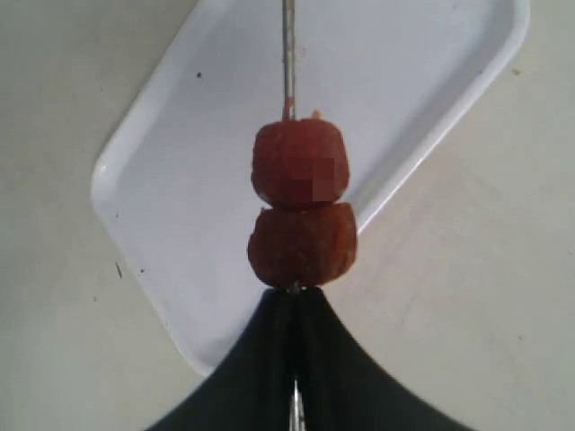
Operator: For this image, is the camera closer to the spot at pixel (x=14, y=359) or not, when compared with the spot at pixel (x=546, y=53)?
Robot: No
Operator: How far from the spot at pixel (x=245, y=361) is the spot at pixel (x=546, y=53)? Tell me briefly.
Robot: Roughly 188 millimetres in a straight line.
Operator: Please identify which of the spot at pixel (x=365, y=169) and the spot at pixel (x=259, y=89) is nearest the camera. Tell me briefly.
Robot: Should be the spot at pixel (x=365, y=169).
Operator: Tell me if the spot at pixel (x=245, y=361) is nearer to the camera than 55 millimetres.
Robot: No
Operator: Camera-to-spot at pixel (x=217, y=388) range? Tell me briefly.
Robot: Around 73 millimetres.
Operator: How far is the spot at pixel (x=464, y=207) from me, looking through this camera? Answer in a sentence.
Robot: Its depth is about 200 millimetres.
